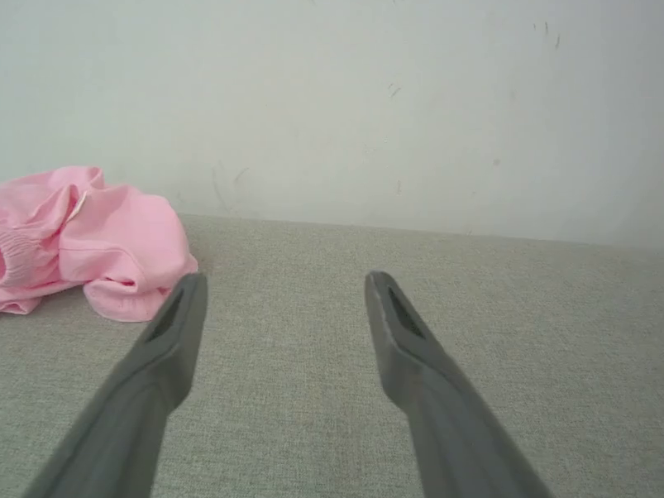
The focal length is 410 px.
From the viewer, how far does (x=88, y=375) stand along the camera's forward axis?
250 millimetres

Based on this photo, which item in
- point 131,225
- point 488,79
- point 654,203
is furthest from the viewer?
point 654,203

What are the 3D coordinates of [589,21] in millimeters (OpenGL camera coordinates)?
(295, 261, -462)

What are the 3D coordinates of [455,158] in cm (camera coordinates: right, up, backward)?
(16.8, 12.5, -56.1)

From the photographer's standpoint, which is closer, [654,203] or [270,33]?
[270,33]

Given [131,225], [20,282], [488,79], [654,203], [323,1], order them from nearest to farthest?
[20,282] < [131,225] < [323,1] < [488,79] < [654,203]

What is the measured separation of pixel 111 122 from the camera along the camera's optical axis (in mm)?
526

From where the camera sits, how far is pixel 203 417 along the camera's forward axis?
0.234 meters

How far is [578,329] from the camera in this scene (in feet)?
1.071

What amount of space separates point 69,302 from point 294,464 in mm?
214

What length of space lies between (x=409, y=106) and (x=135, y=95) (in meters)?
0.358

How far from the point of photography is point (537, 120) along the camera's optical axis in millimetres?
531

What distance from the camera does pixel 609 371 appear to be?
0.958ft

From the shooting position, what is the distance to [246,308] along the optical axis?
0.312m

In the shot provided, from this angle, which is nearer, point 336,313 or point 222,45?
point 336,313

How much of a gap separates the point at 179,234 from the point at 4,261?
4.69 inches

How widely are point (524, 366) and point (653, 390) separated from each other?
83 millimetres

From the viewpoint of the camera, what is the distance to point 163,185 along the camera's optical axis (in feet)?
1.913

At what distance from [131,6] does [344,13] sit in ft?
0.828

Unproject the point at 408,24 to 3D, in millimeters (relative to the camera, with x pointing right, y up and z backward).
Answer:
(90, 261, -462)

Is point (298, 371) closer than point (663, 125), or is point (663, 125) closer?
point (298, 371)

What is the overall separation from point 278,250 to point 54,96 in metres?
0.395

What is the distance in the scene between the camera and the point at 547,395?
269mm
